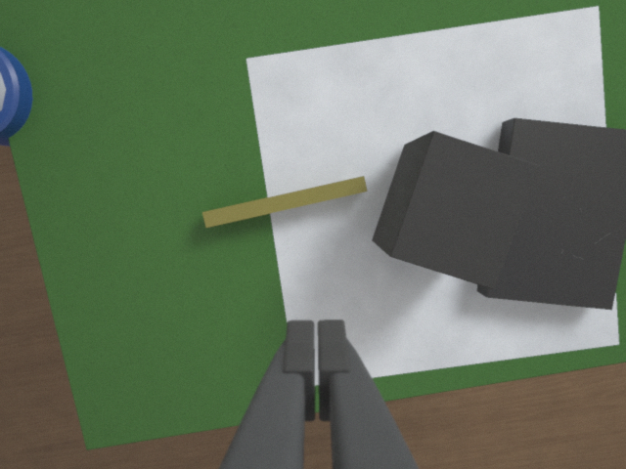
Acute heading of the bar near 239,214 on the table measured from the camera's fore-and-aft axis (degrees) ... 77
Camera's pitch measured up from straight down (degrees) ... 6
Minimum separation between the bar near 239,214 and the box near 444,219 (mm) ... 21
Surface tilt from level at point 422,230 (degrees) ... 0
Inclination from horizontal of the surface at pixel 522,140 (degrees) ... 0
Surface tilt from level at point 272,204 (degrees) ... 0
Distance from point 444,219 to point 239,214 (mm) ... 178
